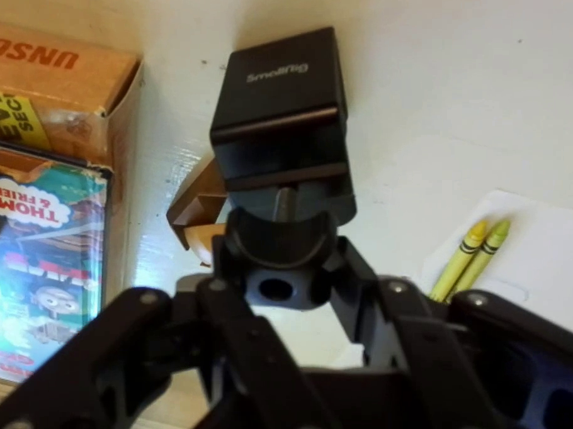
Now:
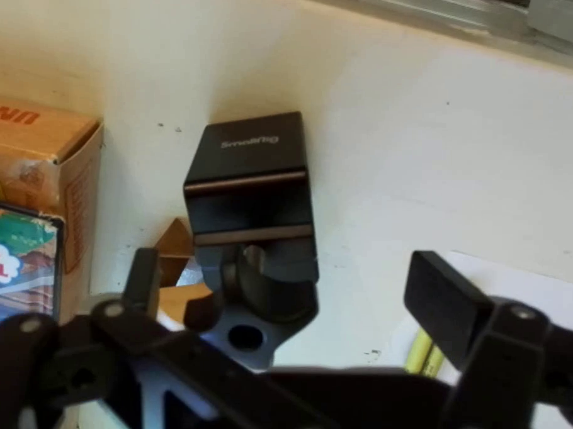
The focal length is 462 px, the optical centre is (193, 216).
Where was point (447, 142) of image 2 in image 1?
[513, 81]
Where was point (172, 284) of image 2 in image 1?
[212, 221]
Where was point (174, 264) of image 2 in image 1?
[214, 202]
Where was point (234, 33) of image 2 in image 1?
out of view
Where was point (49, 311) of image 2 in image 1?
[100, 253]
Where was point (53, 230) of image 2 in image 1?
[103, 182]
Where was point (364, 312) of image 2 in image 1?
[399, 243]
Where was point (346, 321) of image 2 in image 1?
[380, 251]
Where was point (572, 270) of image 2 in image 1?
out of view
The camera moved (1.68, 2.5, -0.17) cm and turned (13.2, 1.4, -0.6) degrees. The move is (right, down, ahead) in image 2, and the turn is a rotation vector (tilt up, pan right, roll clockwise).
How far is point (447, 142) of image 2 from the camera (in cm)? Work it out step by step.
In image 1: (513, 81)
Lens distortion: small
Without the rotation = (513, 81) rotated by (-13.2, -1.4, 0.6) degrees = (486, 195)
Disparity in y = 195 - 142 = 53 px
Pixels from centre = 195 - 216 = -21 px
Depth = (focal length × move down - pixels from centre × move ahead) / disparity = (462 × 2.5 - (-21) × (-0.17)) / 53 = (1155 - 3.57) / 53 = 1151.43 / 53 = 21.7 cm
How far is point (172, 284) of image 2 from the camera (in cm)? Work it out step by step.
In image 1: (212, 221)
Lens distortion: small
Without the rotation = (212, 221) rotated by (-13.2, -1.4, 0.6) degrees = (200, 330)
Disparity in y = 330 - 284 = 46 px
Pixels from centre = 330 - 216 = 114 px
Depth = (focal length × move down - pixels from centre × move ahead) / disparity = (462 × 2.5 - 114 × (-0.17)) / 46 = (1155 - (-19.38)) / 46 = 1174.38 / 46 = 25.5 cm
